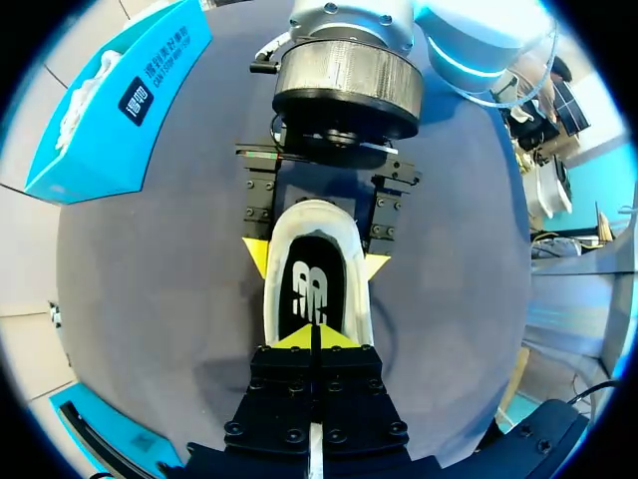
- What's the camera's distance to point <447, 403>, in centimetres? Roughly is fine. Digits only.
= 21
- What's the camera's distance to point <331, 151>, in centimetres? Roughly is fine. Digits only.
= 13
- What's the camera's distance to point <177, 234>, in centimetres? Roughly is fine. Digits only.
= 20
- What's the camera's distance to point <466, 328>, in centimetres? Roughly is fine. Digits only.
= 22
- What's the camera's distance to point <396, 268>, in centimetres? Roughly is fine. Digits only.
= 22
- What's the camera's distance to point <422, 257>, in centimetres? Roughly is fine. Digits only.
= 22
